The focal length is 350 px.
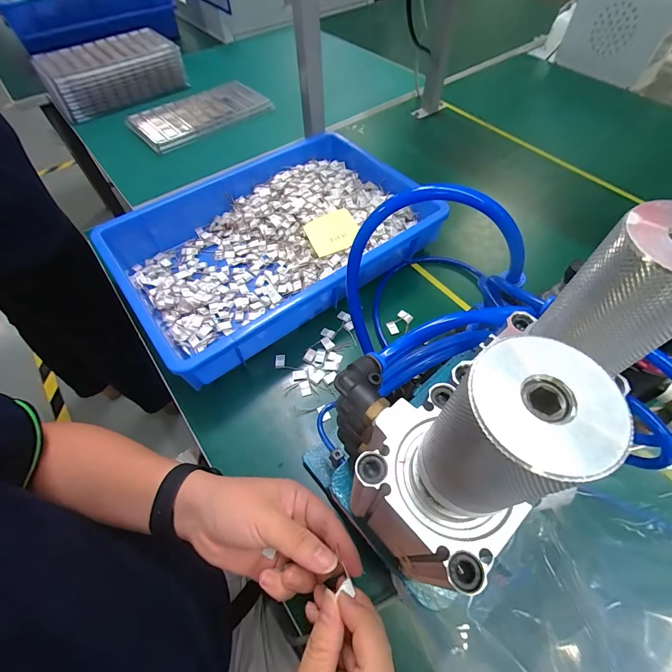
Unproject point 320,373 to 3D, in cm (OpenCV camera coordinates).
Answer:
(-2.1, 4.9, 44.6)

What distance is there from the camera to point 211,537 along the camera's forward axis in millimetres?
279

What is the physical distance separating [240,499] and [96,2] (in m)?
1.380

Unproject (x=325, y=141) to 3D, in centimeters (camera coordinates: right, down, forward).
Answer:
(-1.9, -34.2, 60.7)

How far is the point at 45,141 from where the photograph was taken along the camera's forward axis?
107.1cm

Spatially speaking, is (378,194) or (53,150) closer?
(378,194)

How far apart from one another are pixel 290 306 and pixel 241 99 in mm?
710

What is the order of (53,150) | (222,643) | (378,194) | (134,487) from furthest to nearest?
(53,150), (378,194), (222,643), (134,487)

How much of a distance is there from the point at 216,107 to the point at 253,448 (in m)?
0.797

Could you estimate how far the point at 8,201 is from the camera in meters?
0.566

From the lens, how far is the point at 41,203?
619mm

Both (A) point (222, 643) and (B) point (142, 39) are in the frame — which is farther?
(B) point (142, 39)

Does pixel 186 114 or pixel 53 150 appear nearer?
pixel 186 114

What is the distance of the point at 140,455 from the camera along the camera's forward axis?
0.339 meters

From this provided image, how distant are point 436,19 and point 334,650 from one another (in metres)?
1.007

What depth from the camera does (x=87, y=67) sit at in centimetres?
75.3

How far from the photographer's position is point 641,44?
0.818 m

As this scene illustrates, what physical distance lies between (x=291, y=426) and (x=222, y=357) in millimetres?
114

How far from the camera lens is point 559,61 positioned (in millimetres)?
957

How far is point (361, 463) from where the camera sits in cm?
12.6

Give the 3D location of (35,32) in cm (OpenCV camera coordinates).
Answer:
(-78.0, -79.0, 89.9)

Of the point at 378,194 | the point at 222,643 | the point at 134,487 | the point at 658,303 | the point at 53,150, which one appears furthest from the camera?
the point at 53,150

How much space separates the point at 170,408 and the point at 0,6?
3.769ft
